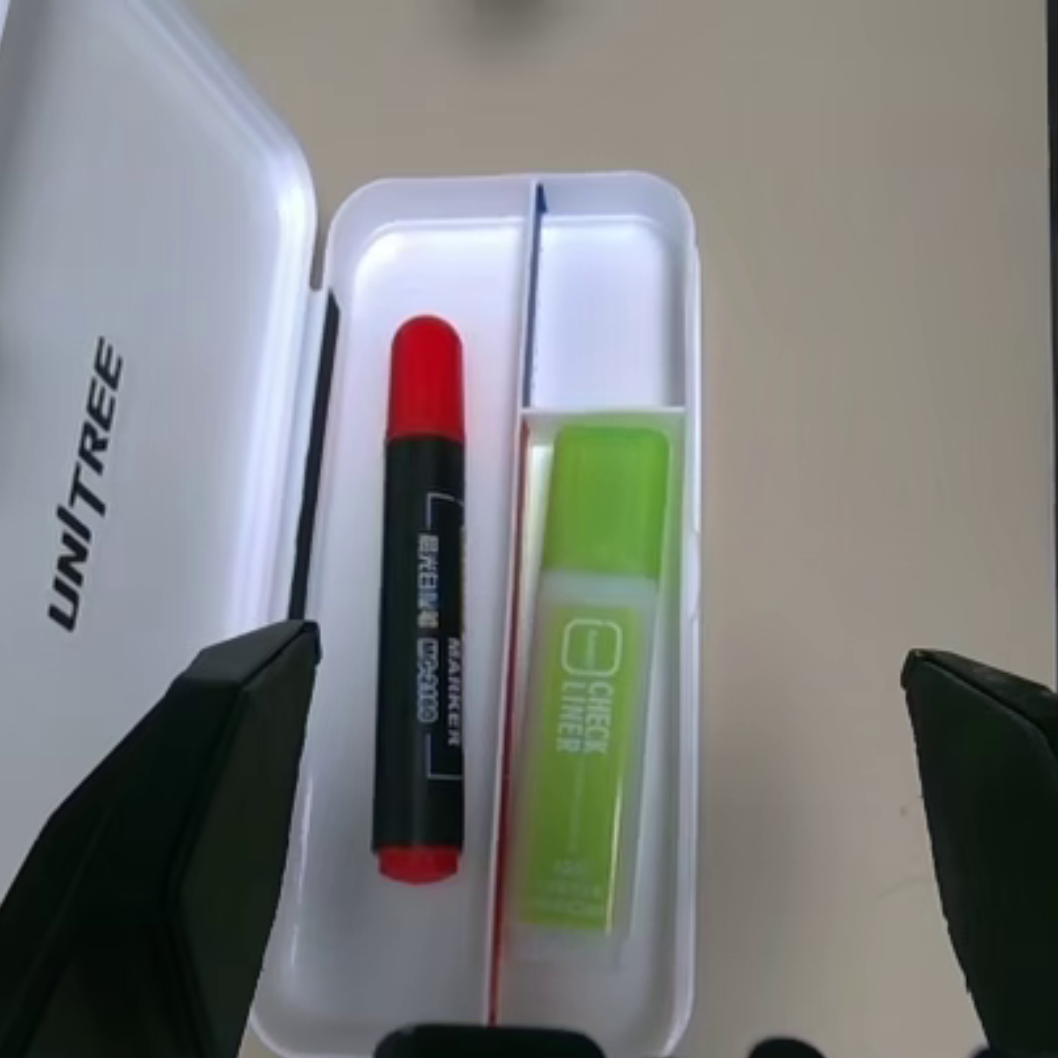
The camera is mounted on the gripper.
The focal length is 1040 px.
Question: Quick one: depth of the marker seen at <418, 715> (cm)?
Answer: 20.6 cm

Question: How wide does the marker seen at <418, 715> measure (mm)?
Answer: 16 mm

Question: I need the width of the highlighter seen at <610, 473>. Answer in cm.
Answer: 2.4 cm

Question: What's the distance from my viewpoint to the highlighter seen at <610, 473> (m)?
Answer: 0.219 m

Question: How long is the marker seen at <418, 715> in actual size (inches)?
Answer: 4.9 in

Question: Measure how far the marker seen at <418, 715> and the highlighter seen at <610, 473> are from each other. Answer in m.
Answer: 0.065 m

